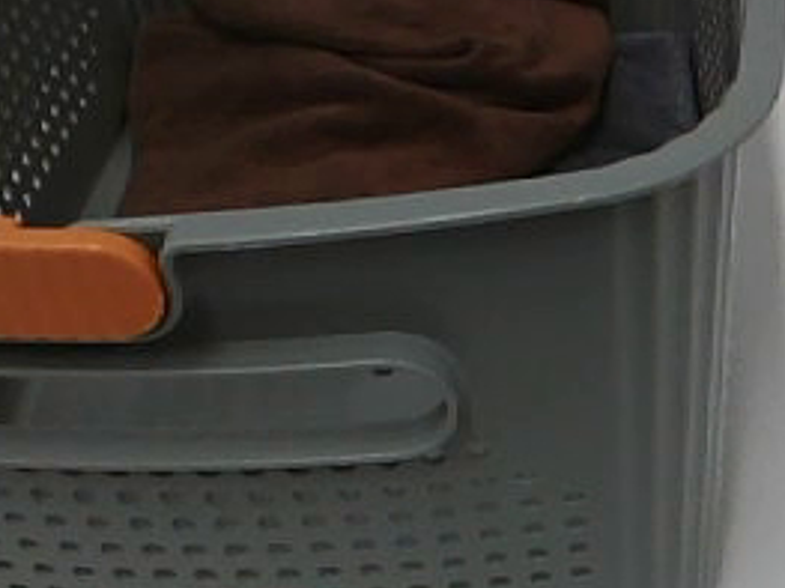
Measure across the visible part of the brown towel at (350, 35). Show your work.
Physical size ≈ 17.9 cm
Opposite edges: (138, 35), (613, 35)
Size in pixels = 613 − 138 = 475 px
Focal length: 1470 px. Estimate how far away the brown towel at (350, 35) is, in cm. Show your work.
Depth = focal length × physical size ÷ size in pixels = 1470 × 17.9 ÷ 475 = 55.4 cm
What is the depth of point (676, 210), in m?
0.268
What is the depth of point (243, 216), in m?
0.265
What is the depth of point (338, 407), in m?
0.324
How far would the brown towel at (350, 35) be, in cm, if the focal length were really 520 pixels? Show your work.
Depth = focal length × physical size ÷ size in pixels = 520 × 17.9 ÷ 475 = 19.6 cm
